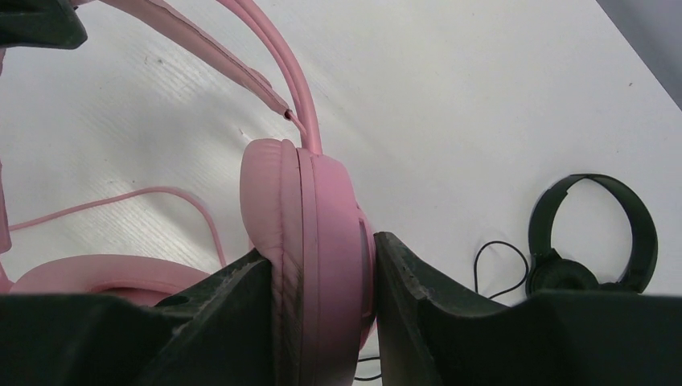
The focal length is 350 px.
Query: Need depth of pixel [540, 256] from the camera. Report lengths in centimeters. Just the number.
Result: 38.1
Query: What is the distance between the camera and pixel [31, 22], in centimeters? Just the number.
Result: 14.7
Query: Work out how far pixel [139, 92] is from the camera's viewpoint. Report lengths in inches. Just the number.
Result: 11.8
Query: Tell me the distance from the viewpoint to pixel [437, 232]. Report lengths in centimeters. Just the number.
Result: 36.7
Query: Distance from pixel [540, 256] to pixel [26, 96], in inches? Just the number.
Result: 20.1
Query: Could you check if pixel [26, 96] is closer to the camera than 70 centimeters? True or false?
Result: True.
